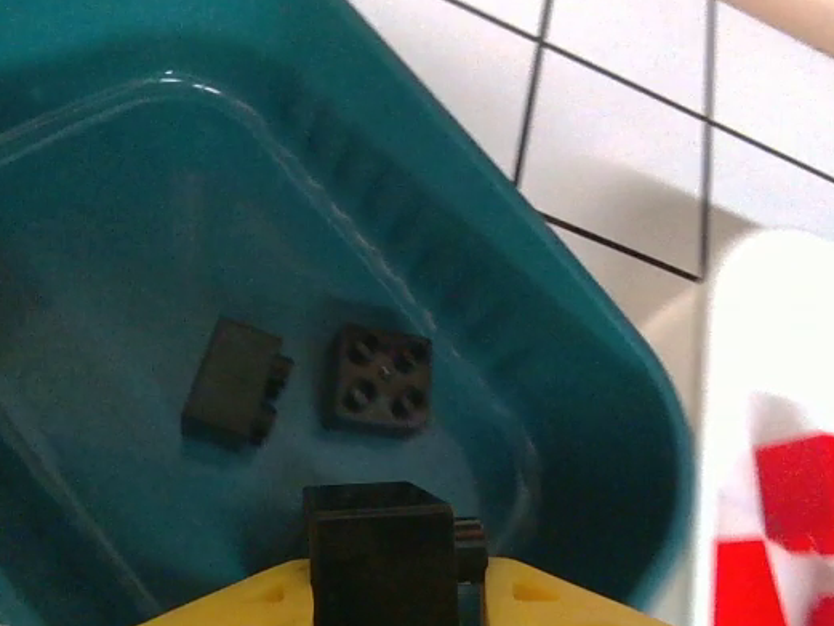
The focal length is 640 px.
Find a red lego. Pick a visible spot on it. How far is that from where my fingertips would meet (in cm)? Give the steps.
Where the fingertips would meet: pixel (387, 596), depth: about 9.4 cm
Red lego: pixel (823, 485), depth: about 23.3 cm
Ahead = object depth - fingertip depth = 23.3 - 9.4 = 13.9 cm
Right of the fingertips: about 16.4 cm
Down from the fingertips: about 1.1 cm
Distance = sqrt(ahead^2 + right^2 + down^2) = sqrt(13.9^2 + 16.4^2 + 1.1^2) = 21.5 cm
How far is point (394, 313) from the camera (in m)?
0.233
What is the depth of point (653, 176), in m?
0.304
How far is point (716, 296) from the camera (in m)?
0.199
